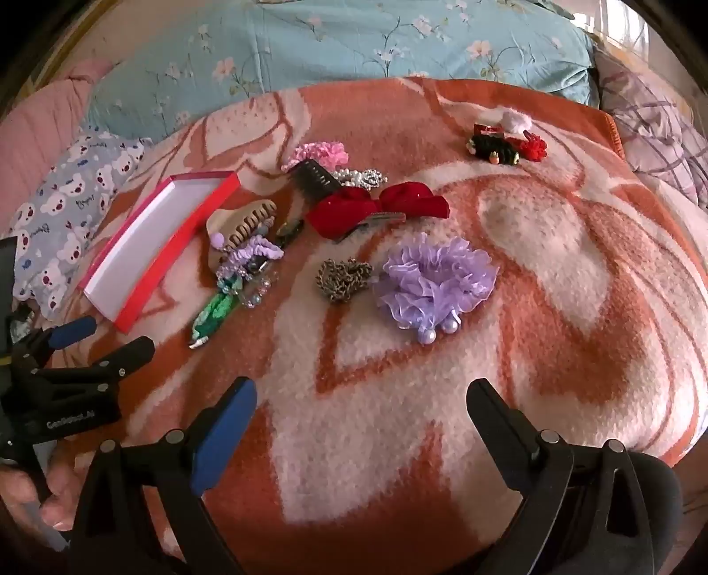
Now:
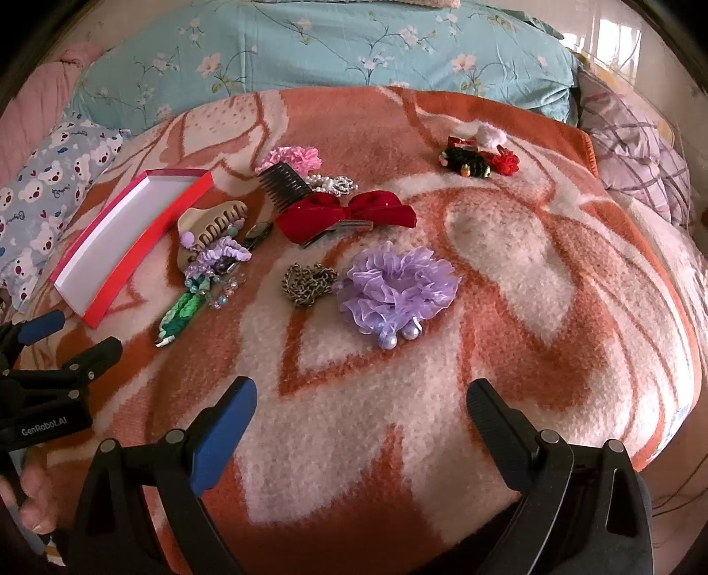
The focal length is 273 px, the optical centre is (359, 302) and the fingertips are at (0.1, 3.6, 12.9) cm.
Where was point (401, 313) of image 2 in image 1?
[440, 306]
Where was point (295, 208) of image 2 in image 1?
[325, 204]
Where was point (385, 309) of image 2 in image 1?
[423, 302]
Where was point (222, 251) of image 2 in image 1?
[253, 250]
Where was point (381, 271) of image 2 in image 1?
[417, 264]
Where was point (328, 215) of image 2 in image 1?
[360, 209]
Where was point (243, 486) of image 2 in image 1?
[278, 485]
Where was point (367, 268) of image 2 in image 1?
[402, 261]
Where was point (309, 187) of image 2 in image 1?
[338, 182]
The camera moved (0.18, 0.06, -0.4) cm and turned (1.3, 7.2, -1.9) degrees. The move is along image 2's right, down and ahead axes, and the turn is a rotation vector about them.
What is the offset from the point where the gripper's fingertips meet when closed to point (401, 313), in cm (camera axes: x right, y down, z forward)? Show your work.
Match in image 1: (440, 306)
Lens distortion: small
Without the rotation = (440, 306) rotated by (-1.3, -7.2, 1.9) degrees = (404, 314)
Disparity in x = 404 - 401 = 3 px, too small to triangulate
Depth by eye: about 15.8 cm
Right of the camera = (x - centre x) * depth / focal length = (401 - 359) * 15.8 / 273 = 2.4 cm
Down from the camera = (y - centre y) * depth / focal length = (313 - 302) * 15.8 / 273 = 0.6 cm
From the fingertips = (right, down, depth) - fingertips = (2.4, 0.6, 15.8) - (0.1, 3.6, 12.9) = (2.3, -3.0, 2.9) cm
Would closing now pinch that exact spot? no
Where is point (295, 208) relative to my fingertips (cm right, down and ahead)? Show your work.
Match in image 1: (325, 204)
Lens distortion: small
Without the rotation = (325, 204) rotated by (-1.3, -7.2, 1.9) degrees = (293, 207)
Disparity in x = 293 - 295 = -2 px, too small to triangulate
Depth by eye: about 23.5 cm
Right of the camera: about -5.9 cm
Down from the camera: about -8.6 cm
From the fingertips = (right, down, depth) - fingertips = (-5.9, -8.6, 23.5) - (0.1, 3.6, 12.9) = (-6.0, -12.2, 10.6) cm
Would closing now pinch that exact spot? no
